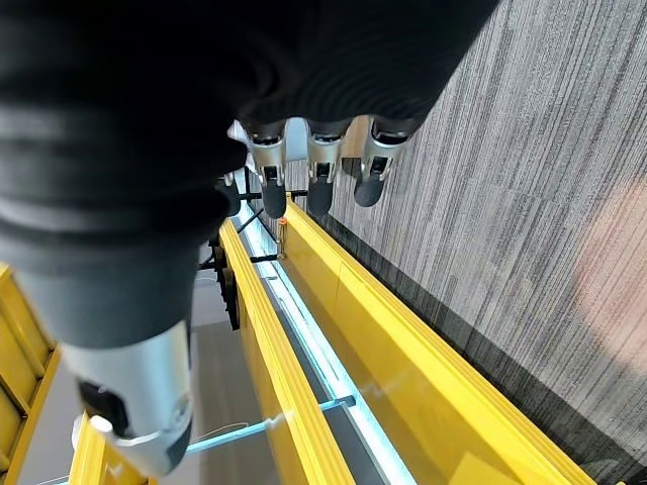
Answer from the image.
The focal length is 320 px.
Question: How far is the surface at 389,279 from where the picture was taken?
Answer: About 1.058 m

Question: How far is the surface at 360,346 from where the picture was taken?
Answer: About 0.938 m

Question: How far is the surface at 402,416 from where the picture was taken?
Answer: About 0.777 m

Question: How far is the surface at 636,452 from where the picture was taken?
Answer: About 0.495 m

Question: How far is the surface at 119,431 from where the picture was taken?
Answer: About 0.073 m

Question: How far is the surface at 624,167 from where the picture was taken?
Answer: About 0.456 m

